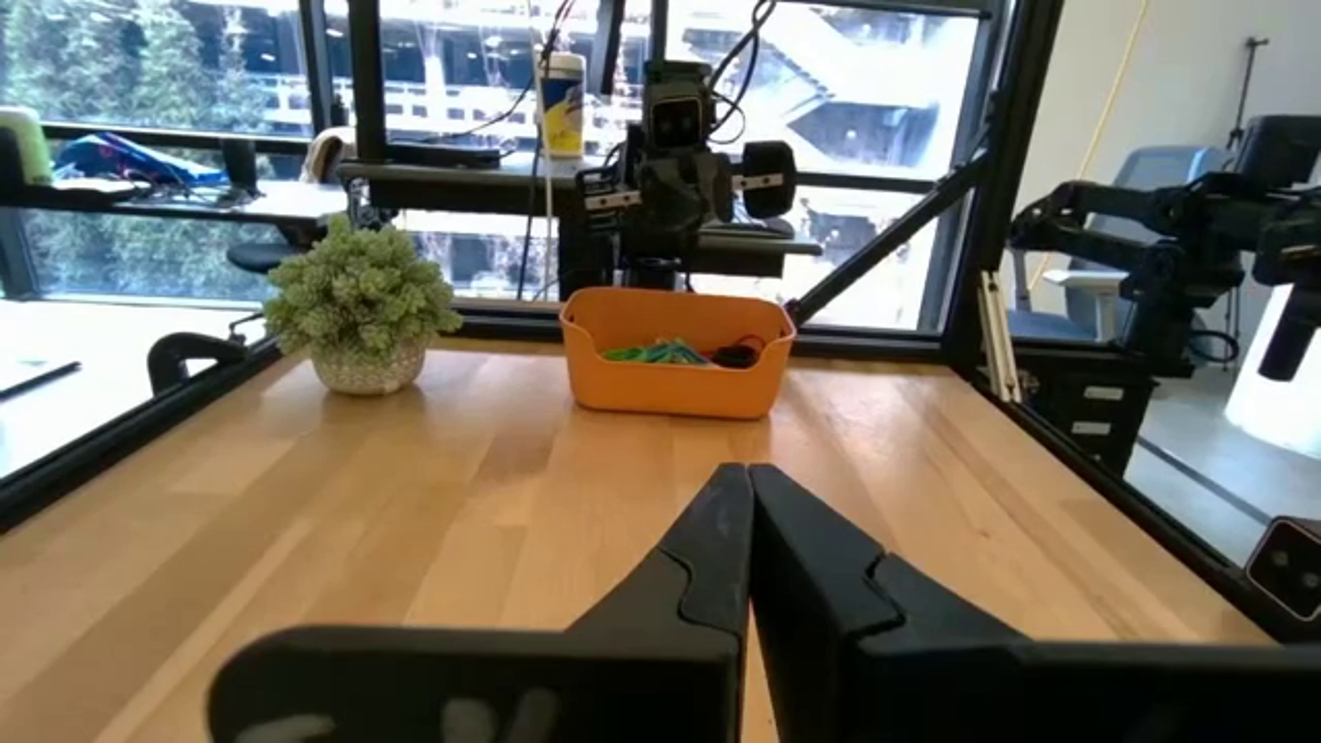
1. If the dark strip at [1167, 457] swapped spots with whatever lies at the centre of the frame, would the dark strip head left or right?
Left.
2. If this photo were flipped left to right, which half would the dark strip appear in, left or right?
Left.
